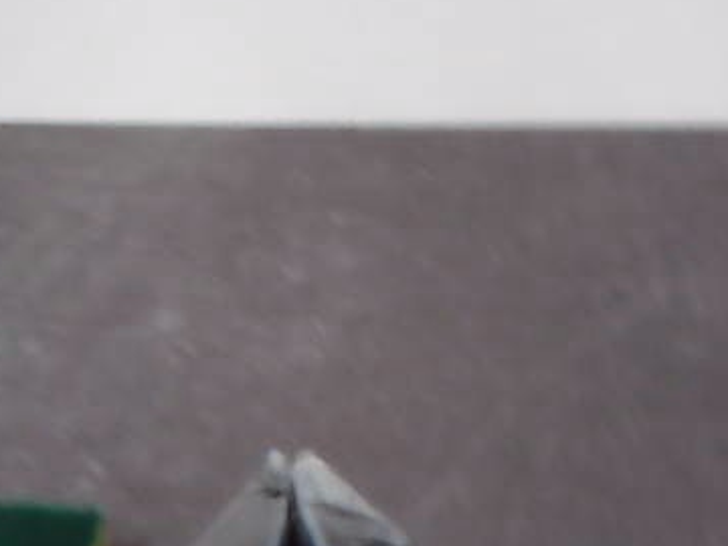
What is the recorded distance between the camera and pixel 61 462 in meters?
0.401

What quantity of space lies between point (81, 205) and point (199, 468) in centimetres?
32.1

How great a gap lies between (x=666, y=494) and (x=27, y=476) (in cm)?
27.3

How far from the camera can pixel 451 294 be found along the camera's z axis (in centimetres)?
53.3

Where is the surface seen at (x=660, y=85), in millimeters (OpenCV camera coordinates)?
(237, -150, 763)

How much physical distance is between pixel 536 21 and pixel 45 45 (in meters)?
0.414

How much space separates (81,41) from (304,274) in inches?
14.36

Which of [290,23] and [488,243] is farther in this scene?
[290,23]

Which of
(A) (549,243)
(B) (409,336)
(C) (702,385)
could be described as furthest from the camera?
(A) (549,243)

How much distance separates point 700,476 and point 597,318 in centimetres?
12.8

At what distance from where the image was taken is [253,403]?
17.29 inches

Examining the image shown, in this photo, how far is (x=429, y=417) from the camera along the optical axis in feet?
1.407

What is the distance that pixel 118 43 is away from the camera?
0.778 m

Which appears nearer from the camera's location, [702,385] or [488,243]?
[702,385]

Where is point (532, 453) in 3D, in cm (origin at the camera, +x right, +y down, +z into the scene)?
(7.4, 8.0, 40.6)

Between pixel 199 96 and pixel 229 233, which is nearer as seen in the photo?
pixel 229 233

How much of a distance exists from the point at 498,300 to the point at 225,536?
43.3 centimetres

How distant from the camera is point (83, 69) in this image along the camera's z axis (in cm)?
79.1

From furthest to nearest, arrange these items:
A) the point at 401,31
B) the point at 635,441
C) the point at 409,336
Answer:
the point at 401,31
the point at 409,336
the point at 635,441

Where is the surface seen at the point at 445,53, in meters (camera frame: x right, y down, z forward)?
(0.066, -0.180, 0.763)

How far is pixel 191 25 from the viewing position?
0.766 metres

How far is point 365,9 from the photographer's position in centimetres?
75.0

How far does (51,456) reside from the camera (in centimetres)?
40.4
